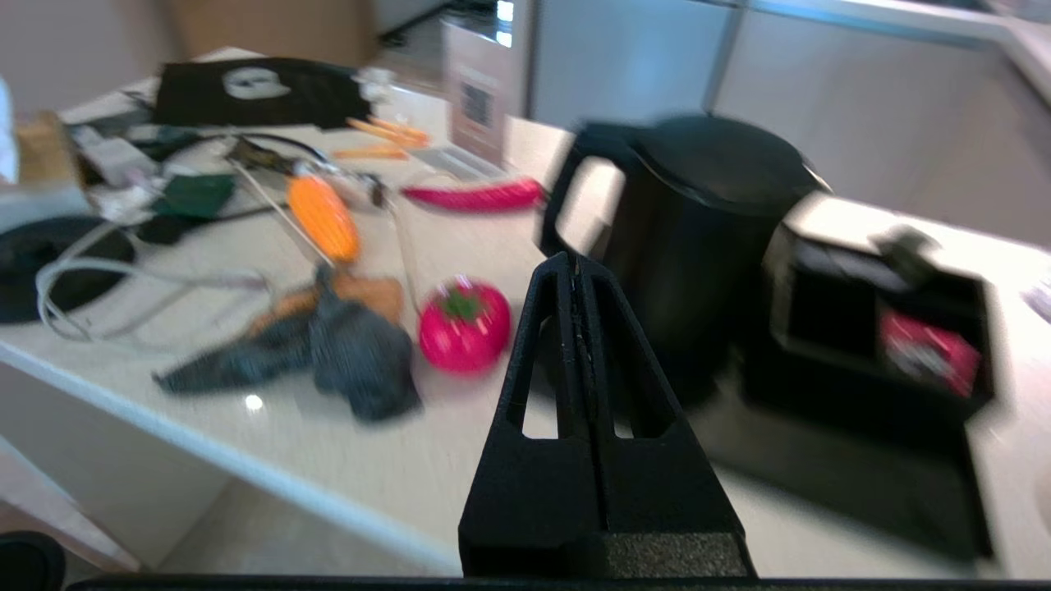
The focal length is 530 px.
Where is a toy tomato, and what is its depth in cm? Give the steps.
Position in the image: (465, 318)
Endpoints: (450, 372), (478, 283)
Span in pixels = sqrt((478 - 450)^2 + (372 - 283)^2) = 93 px
True span: about 7.6 cm
Depth = focal length * true span / span in pixels = 530 * 7.6 / 93 = 43.3 cm
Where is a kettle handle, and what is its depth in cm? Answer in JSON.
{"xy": [600, 142], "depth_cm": 38.4}
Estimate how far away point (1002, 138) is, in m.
1.286
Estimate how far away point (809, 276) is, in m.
0.449
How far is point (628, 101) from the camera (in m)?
1.930
